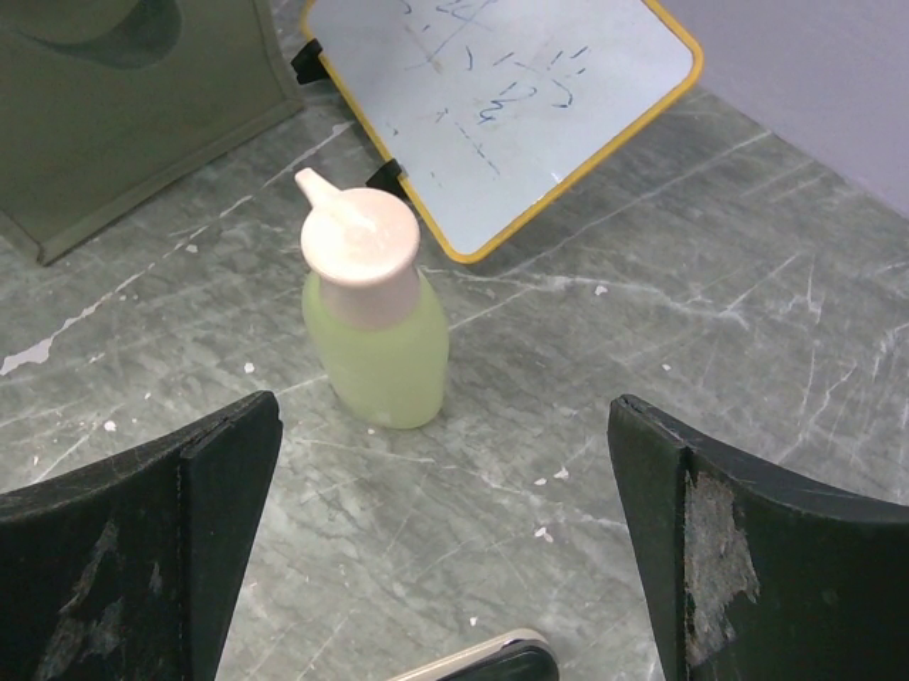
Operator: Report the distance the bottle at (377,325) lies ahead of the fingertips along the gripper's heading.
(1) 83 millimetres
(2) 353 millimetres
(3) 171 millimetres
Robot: 1
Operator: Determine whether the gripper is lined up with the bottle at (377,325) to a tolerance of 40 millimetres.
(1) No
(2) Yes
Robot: 1
